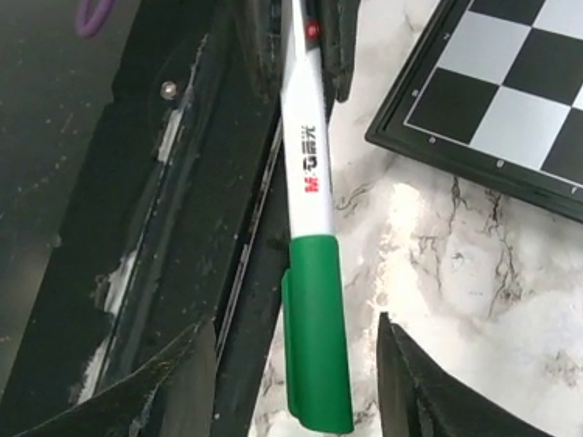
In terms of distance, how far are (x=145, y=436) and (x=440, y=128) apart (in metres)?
0.25

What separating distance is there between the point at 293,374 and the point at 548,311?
0.620 ft

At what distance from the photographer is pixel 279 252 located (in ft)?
1.10

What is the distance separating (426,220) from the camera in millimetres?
310

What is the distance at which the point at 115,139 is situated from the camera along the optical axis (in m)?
0.40

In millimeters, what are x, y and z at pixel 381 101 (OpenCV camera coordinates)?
(51, -65, 346)

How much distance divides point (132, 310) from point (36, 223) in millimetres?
101

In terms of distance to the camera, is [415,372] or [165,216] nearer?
[415,372]

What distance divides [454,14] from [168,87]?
184mm

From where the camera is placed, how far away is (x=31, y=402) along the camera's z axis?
1.152 feet

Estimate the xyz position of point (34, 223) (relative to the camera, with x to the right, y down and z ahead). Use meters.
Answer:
(-0.165, 0.004, 0.401)

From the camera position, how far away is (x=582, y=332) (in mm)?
265

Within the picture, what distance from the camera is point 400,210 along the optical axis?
0.32 meters

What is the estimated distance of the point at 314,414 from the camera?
0.12 meters

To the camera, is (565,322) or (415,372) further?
(565,322)

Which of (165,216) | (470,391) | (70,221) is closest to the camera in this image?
(470,391)

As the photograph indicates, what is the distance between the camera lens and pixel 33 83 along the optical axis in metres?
0.45

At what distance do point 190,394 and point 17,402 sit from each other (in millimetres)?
283

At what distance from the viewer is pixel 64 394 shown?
345 millimetres

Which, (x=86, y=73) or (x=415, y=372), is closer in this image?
(x=415, y=372)

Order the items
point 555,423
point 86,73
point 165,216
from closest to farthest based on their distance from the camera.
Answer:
1. point 555,423
2. point 165,216
3. point 86,73

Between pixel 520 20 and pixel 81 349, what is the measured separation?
297 millimetres

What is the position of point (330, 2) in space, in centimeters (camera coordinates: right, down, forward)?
(0.8, -4.5, 13.1)
